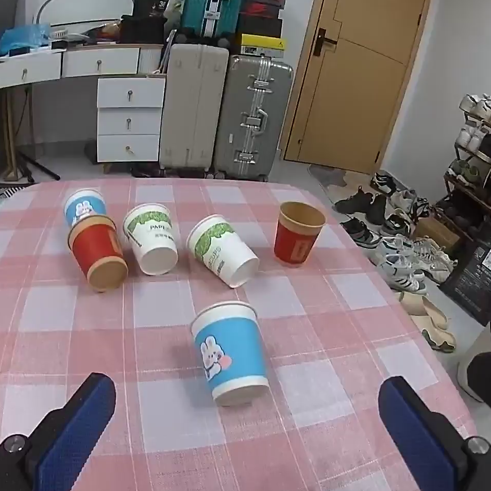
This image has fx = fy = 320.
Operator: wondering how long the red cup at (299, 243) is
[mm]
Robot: 101
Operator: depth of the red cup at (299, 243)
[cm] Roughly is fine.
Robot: 47
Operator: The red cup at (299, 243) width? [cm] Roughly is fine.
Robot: 6
